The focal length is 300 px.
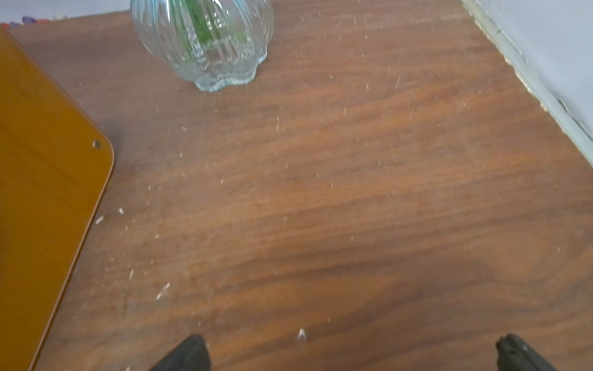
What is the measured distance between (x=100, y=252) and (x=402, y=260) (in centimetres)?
20.2

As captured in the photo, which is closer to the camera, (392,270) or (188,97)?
(392,270)

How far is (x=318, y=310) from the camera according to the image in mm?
181

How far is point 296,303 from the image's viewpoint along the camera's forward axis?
18.6cm

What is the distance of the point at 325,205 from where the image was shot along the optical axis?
0.22m

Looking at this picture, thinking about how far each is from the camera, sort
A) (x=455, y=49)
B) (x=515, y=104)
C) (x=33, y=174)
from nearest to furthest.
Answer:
(x=33, y=174)
(x=515, y=104)
(x=455, y=49)

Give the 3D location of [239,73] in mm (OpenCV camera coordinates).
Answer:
(-50, -98, 294)

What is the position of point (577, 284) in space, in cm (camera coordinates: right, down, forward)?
(17.0, 5.6, 15.6)

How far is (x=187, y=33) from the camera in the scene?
0.880 feet

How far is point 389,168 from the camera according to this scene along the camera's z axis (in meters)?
0.23

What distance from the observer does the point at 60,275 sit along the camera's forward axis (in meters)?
0.21

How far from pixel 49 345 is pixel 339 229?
0.18m

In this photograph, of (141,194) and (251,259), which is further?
(141,194)

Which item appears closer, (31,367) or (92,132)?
(31,367)

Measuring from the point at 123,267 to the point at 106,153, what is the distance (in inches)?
3.47

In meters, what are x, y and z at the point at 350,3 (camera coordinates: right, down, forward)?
(0.068, -0.207, 0.360)

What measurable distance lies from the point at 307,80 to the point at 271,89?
0.119 ft

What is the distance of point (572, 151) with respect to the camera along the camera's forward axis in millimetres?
203

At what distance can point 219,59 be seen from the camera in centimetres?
28.3

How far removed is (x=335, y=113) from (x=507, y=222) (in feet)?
0.52

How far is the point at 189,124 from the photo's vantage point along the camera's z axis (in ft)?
0.94

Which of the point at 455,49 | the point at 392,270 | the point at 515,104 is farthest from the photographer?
the point at 455,49
